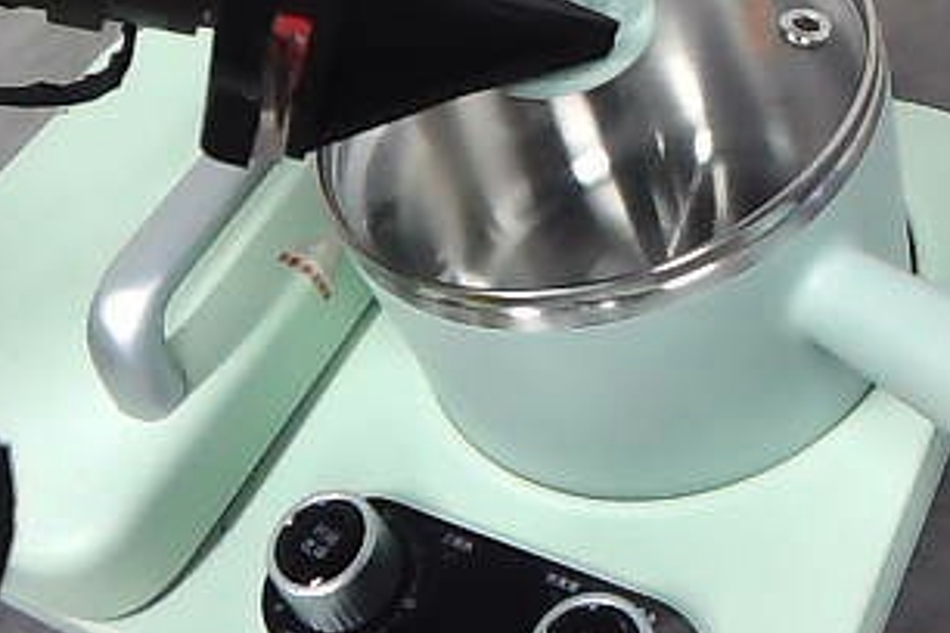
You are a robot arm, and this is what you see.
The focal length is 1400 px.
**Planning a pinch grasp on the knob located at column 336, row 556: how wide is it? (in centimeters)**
3.2 centimeters

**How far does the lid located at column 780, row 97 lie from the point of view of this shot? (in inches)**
13.8 inches

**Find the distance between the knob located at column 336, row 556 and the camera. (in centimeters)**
37.9 centimeters

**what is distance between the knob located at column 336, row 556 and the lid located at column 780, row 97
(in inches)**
6.7 inches

